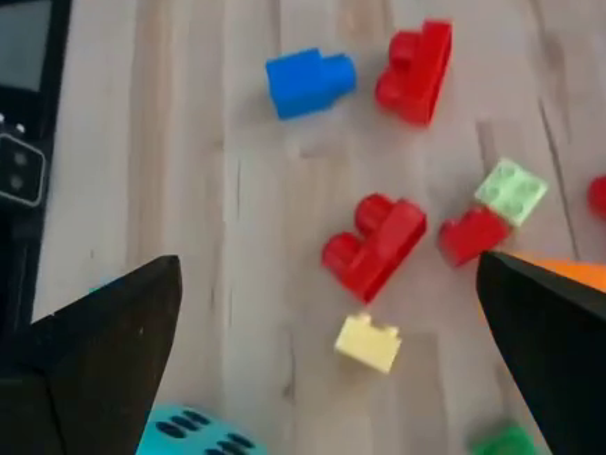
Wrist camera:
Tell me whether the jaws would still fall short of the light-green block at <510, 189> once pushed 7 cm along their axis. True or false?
true
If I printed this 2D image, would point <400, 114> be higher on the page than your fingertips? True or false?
true
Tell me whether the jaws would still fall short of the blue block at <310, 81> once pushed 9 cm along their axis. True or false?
true
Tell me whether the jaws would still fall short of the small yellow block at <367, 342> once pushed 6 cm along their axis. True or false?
true
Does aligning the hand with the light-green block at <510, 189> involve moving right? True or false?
true
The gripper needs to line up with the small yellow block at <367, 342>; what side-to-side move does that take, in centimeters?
right 2.8 cm
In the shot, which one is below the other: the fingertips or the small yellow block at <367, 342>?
the small yellow block at <367, 342>
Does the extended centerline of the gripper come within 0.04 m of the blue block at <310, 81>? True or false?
true
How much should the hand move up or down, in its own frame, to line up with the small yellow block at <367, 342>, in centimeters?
down 10.4 cm
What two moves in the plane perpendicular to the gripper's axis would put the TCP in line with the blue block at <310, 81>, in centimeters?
left 0.2 cm and up 2.6 cm
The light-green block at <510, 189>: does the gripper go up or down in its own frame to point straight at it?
down
